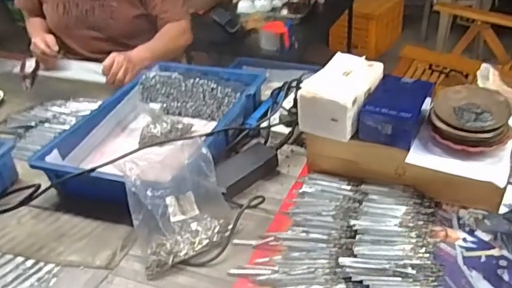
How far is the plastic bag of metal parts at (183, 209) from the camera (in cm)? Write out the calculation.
Opposite edges: (162, 146), (192, 258)
Real size ≈ 18.0 cm
Apparent size = √((192 - 162)² + (258 - 146)²) = 116 px
Focal length ≈ 440 px
Distance = focal length × real size / apparent size = 440 × 18.0 / 116 = 68.3 cm
